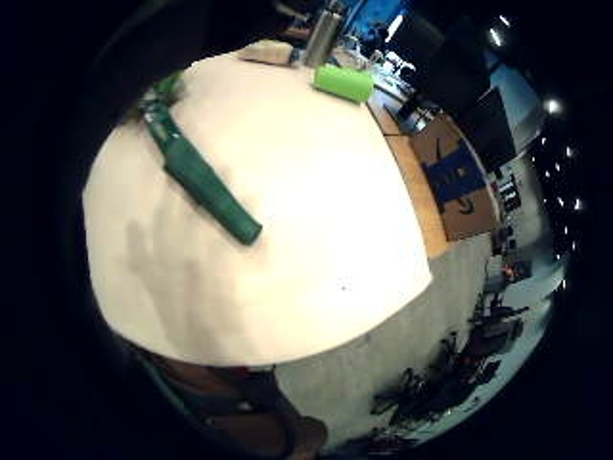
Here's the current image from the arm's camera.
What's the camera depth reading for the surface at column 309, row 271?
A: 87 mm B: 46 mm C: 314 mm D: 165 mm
D
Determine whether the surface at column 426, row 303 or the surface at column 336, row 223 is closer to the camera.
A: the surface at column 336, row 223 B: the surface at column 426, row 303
A
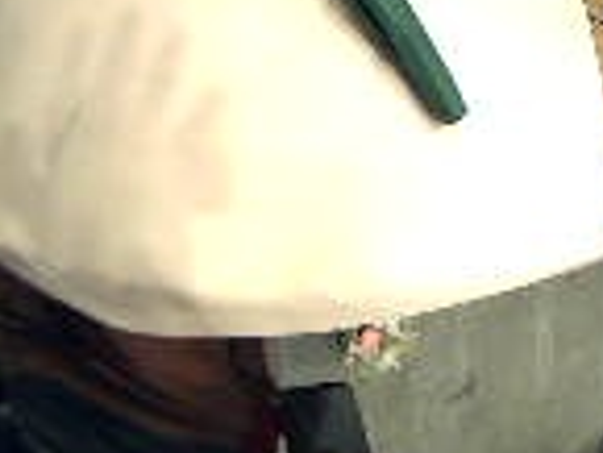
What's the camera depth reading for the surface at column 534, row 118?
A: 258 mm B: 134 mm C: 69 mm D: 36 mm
A
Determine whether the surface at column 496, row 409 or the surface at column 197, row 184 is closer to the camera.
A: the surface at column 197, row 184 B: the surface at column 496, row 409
A
